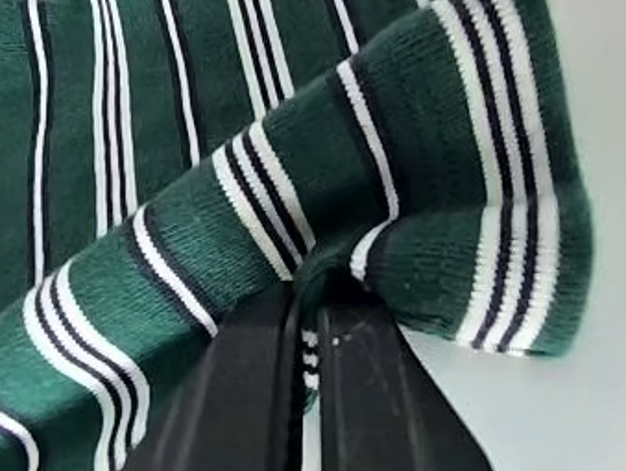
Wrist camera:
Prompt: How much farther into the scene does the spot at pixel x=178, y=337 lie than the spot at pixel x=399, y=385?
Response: The spot at pixel x=178, y=337 is farther by 0.035 m.

